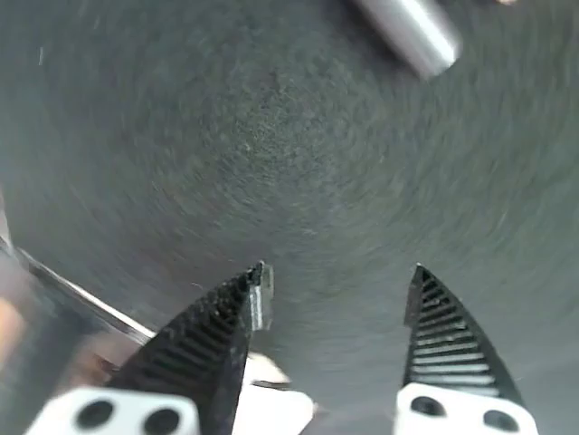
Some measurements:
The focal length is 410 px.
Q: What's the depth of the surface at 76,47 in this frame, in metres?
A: approximately 0.142 m
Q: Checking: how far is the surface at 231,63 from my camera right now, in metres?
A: approximately 0.140 m
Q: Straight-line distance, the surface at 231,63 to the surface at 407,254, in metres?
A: approximately 0.114 m
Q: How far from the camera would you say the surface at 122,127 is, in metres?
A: approximately 0.161 m
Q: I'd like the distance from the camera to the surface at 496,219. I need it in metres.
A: approximately 0.173 m
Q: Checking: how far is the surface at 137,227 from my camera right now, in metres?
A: approximately 0.196 m
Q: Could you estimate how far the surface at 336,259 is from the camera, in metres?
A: approximately 0.197 m
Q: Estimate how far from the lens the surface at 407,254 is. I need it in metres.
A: approximately 0.191 m
